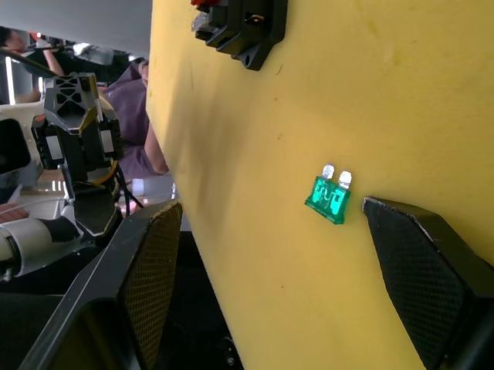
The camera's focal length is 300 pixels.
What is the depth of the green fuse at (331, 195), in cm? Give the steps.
True size ≈ 1.8 cm
Endpoints: (322, 215), (342, 173)
Size in the image = √((342 - 322)² + (215 - 173)²) = 47 px
Depth = focal length × true size / size in the image = 300 × 1.8 / 47 = 11.5 cm
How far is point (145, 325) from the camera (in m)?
0.067
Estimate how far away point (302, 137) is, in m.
0.133
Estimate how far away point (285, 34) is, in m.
0.146
